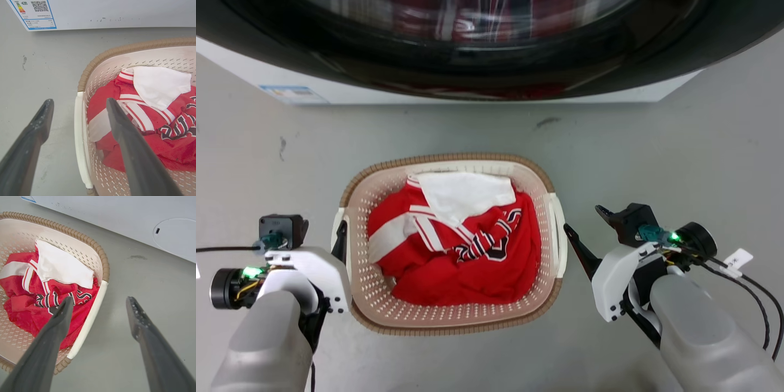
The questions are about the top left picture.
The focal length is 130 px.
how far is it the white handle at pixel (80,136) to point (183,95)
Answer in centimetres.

26.2 centimetres.

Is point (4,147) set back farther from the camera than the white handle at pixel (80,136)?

Yes.

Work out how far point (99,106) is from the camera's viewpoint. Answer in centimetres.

29.4 centimetres.

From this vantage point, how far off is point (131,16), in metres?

0.310 metres.

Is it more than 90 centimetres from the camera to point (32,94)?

No.

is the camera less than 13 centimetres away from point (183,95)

No.

